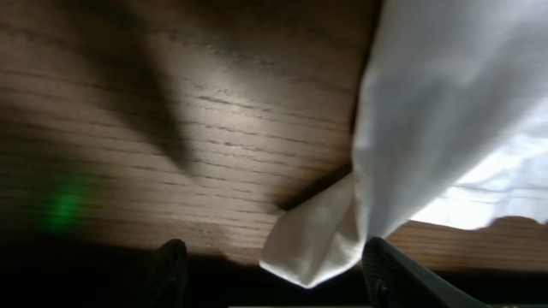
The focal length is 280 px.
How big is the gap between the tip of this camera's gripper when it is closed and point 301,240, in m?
0.02

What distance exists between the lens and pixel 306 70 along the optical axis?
0.279 ft

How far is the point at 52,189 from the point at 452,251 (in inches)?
8.51

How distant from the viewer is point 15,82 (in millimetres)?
78

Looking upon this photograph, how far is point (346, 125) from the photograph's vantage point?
10.0 cm

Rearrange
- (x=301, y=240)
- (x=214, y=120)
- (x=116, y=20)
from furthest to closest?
(x=301, y=240) → (x=214, y=120) → (x=116, y=20)

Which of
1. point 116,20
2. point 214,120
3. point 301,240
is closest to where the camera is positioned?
point 116,20

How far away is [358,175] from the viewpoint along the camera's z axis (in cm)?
10.8

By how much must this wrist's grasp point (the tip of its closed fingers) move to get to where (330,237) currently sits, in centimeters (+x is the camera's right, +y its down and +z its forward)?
(2.3, 0.0, 1.7)

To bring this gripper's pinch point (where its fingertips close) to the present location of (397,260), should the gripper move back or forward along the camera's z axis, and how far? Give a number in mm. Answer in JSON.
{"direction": "back", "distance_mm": 18}

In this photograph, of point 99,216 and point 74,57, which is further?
point 99,216

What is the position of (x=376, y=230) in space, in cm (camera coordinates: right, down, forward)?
(4.1, 3.1, 11.2)

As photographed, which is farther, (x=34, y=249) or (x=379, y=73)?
(x=34, y=249)

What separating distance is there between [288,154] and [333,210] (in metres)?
0.03

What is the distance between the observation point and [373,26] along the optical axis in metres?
0.08

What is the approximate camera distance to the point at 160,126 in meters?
0.09

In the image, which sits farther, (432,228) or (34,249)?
(432,228)

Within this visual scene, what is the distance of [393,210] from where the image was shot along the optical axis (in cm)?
11.2

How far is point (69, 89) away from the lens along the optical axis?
0.08 m

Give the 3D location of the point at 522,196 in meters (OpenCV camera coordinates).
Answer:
(0.110, 0.019, 0.122)

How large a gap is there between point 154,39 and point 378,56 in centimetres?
6.4

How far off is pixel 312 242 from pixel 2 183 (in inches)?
4.67

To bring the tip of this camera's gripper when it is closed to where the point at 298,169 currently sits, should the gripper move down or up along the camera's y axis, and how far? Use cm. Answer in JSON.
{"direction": "up", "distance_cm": 2.7}

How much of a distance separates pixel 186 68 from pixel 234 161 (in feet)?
0.13

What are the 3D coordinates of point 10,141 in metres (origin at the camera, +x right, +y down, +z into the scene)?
(-0.087, -0.004, 0.090)

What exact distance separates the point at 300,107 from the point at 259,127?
1.6 centimetres

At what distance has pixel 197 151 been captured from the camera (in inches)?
3.97
